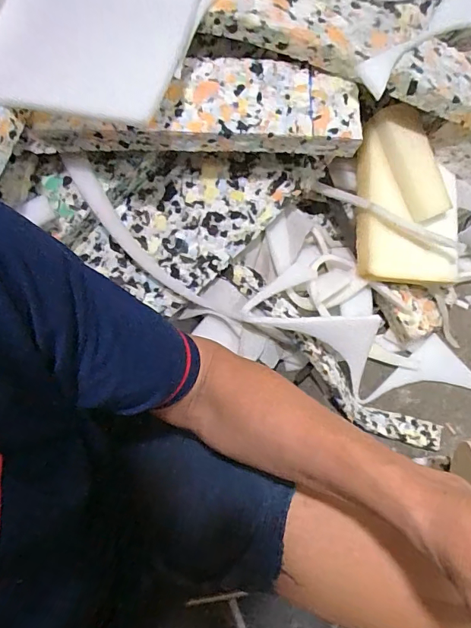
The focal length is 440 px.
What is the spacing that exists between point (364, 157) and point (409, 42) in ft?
0.525

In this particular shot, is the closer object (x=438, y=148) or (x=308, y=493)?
(x=308, y=493)

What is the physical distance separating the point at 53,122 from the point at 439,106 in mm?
511

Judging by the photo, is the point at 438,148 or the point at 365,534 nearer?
the point at 365,534

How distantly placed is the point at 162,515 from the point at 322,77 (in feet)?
1.808

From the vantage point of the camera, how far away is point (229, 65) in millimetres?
569

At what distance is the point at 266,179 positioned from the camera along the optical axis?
0.658 metres

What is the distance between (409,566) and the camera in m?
0.316

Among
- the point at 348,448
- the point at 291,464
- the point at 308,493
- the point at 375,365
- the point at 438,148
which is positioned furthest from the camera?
the point at 375,365

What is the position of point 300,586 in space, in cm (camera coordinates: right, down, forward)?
(5.2, 21.6, 35.2)

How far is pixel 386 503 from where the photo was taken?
0.250 m

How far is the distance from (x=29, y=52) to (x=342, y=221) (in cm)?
52.4

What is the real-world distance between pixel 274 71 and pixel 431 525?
1.795 ft

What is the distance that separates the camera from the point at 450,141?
677 mm

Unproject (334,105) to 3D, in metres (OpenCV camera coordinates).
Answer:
(0.128, -0.270, 0.575)

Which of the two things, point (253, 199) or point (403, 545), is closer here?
point (403, 545)

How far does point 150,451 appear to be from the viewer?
429 millimetres

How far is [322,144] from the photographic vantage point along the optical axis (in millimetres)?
574

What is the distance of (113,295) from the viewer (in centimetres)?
30.9

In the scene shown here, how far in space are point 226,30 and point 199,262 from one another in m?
0.298

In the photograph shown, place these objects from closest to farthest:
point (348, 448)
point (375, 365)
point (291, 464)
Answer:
point (348, 448)
point (291, 464)
point (375, 365)

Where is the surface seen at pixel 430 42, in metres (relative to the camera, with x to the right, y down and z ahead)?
(0.275, -0.383, 0.628)

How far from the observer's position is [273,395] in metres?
0.330
